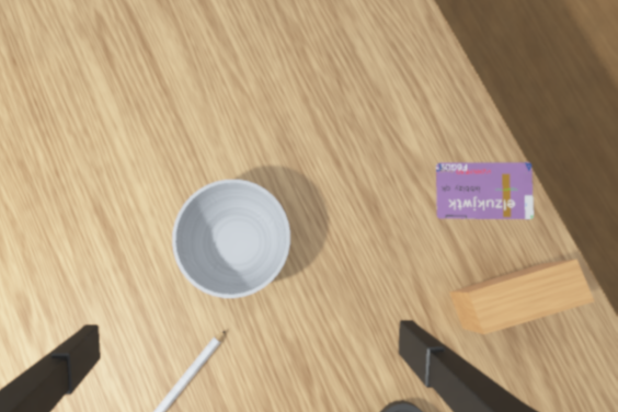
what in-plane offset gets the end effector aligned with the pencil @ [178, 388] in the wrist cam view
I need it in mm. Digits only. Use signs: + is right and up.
(-70, -141)

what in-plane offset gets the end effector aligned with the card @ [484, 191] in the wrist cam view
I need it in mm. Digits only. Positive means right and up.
(221, 45)

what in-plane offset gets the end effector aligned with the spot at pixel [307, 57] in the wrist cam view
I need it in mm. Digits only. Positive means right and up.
(59, 179)

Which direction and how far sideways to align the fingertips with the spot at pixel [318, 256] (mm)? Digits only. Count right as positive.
65

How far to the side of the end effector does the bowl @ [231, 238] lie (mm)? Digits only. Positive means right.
-18

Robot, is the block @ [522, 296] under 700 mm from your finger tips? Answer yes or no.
yes

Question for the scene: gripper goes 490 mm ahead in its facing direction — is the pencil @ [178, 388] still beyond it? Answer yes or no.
no

